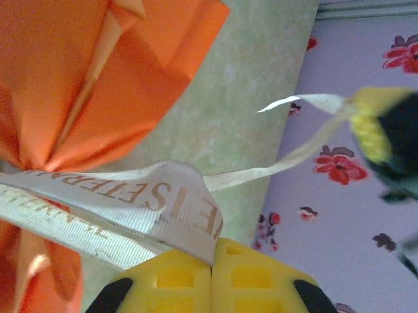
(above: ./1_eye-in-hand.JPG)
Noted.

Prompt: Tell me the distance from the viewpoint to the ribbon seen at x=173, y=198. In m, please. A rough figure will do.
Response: The ribbon seen at x=173, y=198 sits about 0.08 m away.

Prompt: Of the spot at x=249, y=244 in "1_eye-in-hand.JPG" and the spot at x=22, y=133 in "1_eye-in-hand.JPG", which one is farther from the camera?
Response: It would be the spot at x=249, y=244 in "1_eye-in-hand.JPG".

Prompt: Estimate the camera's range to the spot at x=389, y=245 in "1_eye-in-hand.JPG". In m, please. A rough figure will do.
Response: The camera is 0.54 m from the spot at x=389, y=245 in "1_eye-in-hand.JPG".

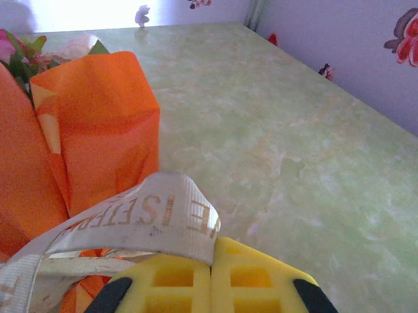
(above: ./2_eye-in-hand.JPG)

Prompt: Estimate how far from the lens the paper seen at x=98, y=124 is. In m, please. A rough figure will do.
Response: About 0.21 m from the camera.

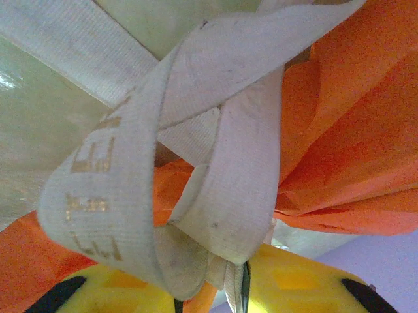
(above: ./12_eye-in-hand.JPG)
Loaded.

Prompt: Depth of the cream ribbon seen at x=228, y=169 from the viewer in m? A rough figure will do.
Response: 0.07 m, roughly.

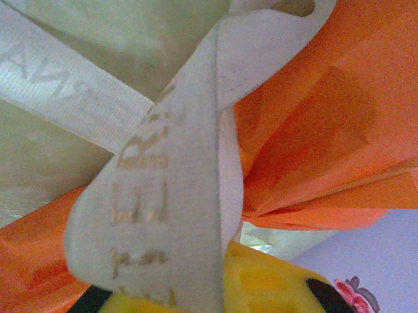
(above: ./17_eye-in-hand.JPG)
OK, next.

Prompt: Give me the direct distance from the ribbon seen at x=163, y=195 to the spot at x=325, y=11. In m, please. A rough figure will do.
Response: They're about 0.10 m apart.

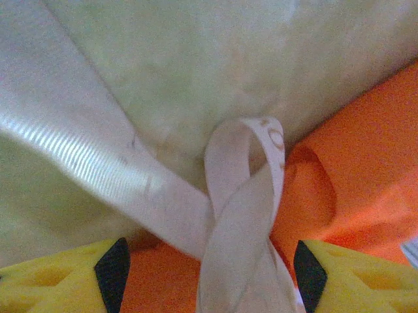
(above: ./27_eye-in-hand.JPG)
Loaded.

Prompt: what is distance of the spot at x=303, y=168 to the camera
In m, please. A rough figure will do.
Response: Around 0.13 m.

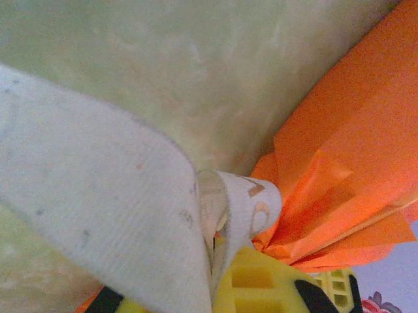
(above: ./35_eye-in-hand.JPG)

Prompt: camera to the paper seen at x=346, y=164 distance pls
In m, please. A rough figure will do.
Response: The depth is 0.12 m.

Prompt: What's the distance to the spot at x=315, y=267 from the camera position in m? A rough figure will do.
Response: Close to 0.15 m.

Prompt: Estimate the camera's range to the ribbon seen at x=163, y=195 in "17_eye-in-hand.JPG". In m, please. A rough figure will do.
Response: Roughly 0.06 m.

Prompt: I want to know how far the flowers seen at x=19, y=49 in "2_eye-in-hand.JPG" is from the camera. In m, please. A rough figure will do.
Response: 0.26 m.

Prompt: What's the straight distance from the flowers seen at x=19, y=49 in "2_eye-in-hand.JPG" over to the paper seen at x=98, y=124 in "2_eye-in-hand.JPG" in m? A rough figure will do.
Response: 0.14 m

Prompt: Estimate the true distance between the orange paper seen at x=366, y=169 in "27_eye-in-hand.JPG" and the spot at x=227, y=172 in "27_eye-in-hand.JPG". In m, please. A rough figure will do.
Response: It comes to 0.06 m.

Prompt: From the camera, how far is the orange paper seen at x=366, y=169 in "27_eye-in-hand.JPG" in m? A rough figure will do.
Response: It's roughly 0.11 m from the lens.

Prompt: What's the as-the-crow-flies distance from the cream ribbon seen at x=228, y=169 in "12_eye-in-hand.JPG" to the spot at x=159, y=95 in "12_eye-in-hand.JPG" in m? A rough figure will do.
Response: The distance is about 0.03 m.

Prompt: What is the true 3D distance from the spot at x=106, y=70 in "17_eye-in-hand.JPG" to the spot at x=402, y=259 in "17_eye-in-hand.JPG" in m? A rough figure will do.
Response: 0.67 m

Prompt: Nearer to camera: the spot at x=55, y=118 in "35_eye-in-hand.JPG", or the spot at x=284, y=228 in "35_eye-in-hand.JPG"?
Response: the spot at x=55, y=118 in "35_eye-in-hand.JPG"

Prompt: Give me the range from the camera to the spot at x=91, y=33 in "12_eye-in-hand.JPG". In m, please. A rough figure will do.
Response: I'd estimate 0.08 m.

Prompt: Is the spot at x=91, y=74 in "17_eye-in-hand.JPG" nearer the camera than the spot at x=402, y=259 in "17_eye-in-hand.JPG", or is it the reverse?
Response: The spot at x=91, y=74 in "17_eye-in-hand.JPG" is nearer.

